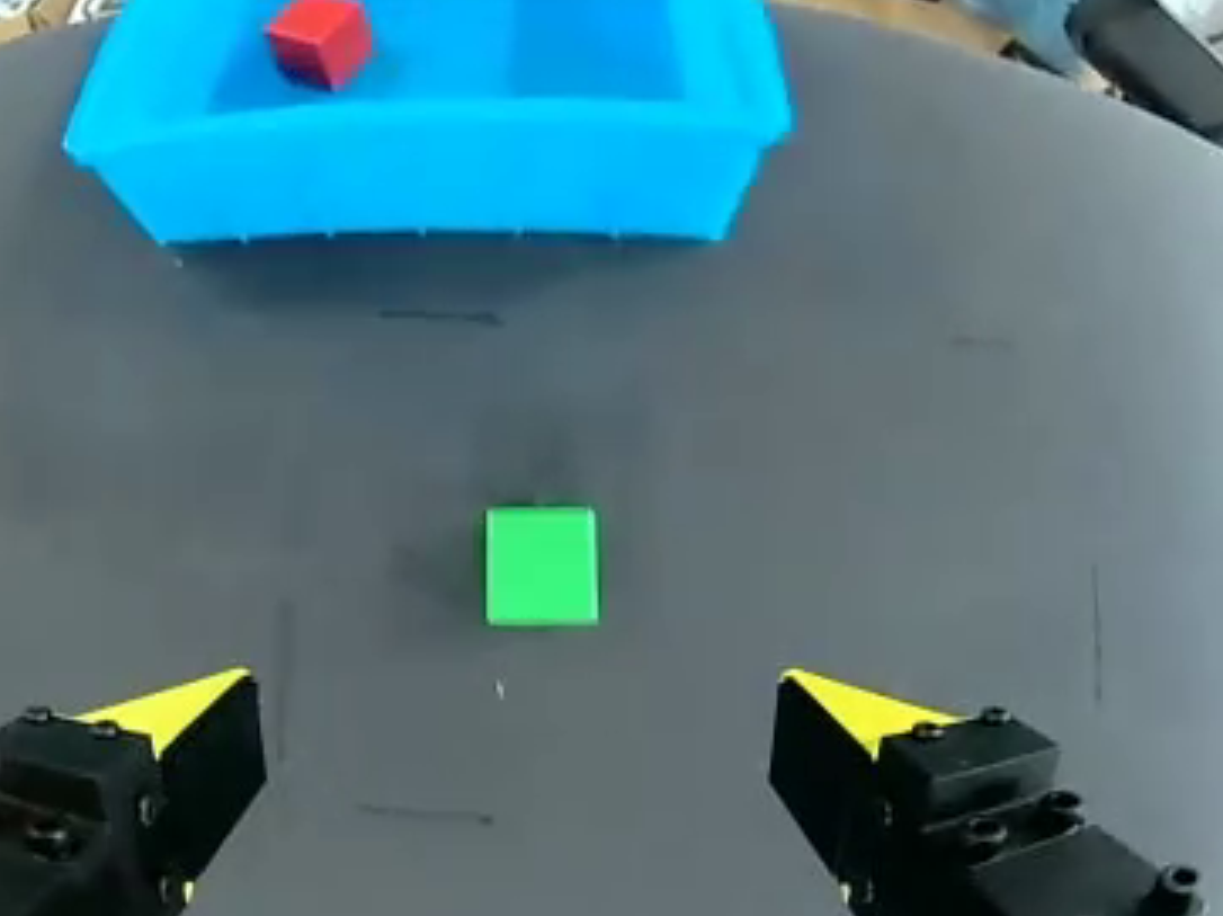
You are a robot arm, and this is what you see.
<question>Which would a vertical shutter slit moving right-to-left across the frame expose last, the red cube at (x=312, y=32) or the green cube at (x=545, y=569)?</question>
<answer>The red cube.</answer>
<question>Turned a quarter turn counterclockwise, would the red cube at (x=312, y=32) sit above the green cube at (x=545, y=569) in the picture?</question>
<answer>No.</answer>
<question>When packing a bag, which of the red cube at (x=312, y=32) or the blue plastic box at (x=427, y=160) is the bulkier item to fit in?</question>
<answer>The blue plastic box.</answer>
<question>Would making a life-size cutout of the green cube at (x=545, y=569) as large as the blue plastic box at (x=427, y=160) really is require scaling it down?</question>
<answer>No.</answer>
